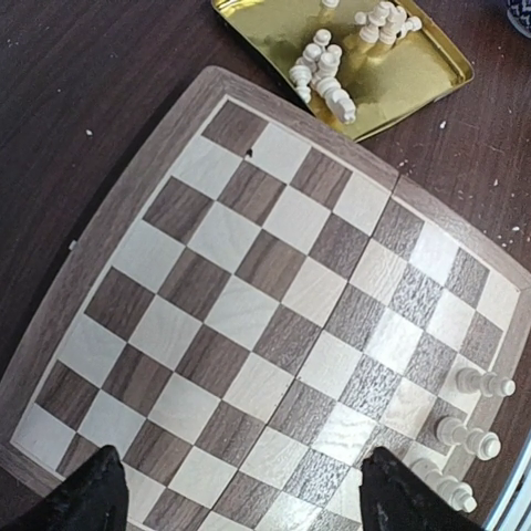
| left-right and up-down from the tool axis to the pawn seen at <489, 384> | right: 13.8 centimeters / down: 3.9 centimeters |
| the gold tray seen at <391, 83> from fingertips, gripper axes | right: 11.8 centimeters / up: 12.3 centimeters / forward: 23.5 centimeters |
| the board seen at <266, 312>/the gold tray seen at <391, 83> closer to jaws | the board |
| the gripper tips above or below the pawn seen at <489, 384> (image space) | below |
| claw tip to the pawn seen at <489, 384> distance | 16.0 centimeters |
